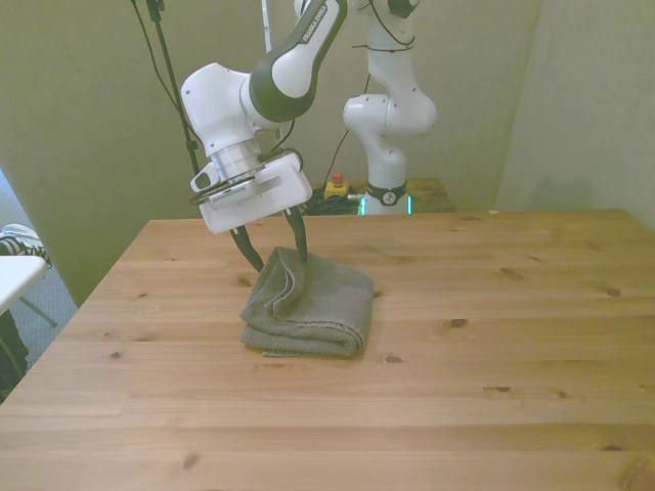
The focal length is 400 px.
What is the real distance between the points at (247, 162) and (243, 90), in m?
0.114
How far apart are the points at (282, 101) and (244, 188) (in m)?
0.164
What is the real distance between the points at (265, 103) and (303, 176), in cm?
13.1
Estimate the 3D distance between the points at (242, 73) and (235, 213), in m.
0.232
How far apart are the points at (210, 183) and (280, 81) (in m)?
0.205
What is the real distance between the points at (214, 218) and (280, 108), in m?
0.231
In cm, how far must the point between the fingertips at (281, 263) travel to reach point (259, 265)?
4.2
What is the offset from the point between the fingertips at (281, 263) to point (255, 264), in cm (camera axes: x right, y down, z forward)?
-4.8, 0.2, 0.1
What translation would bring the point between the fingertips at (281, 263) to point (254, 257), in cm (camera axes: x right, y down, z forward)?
-4.9, -1.1, -0.2
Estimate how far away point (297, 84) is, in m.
0.589
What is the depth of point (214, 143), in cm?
63.7
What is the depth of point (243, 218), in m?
0.696
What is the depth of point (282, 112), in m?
0.601
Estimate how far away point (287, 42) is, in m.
0.601
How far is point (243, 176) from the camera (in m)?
0.660
